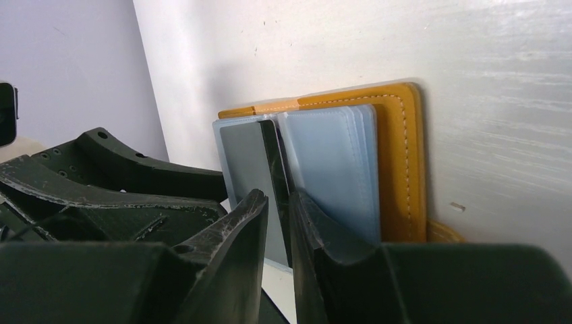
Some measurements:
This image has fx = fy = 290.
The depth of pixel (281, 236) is 156 millimetres.
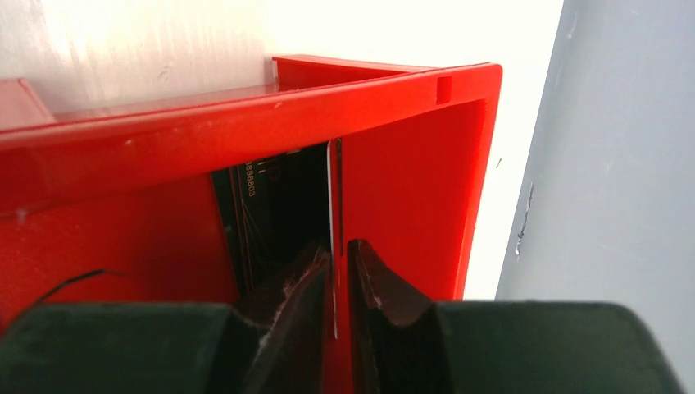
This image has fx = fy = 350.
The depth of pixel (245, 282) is 157 millimetres.
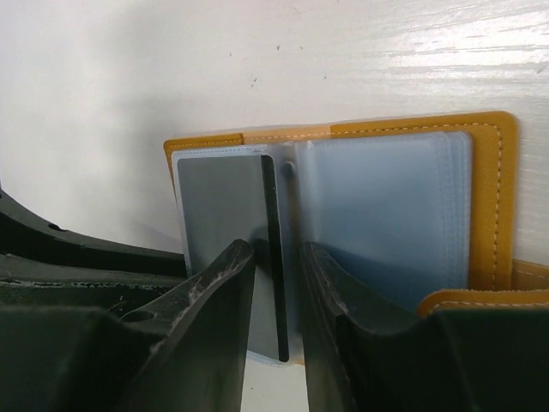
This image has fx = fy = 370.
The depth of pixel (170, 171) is 215 millimetres.
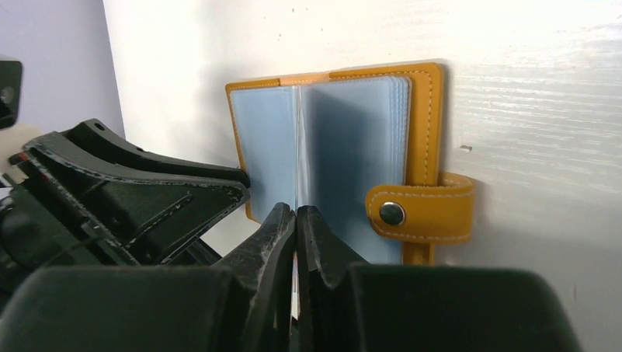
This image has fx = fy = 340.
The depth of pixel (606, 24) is 91 millimetres.
